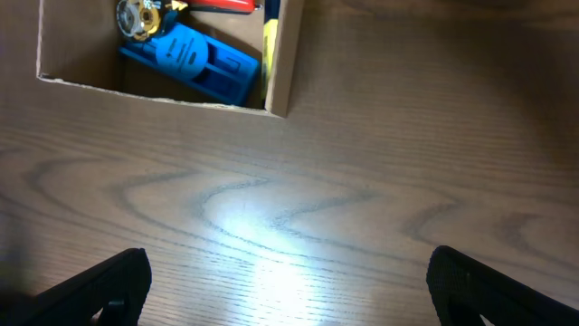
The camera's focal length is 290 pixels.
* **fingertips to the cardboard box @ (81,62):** 28.1 centimetres
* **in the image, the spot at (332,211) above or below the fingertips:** Above
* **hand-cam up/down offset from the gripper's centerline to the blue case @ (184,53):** 4.8 centimetres up
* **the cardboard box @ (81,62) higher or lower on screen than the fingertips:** Higher
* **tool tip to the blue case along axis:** 23.1 centimetres
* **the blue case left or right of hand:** Left
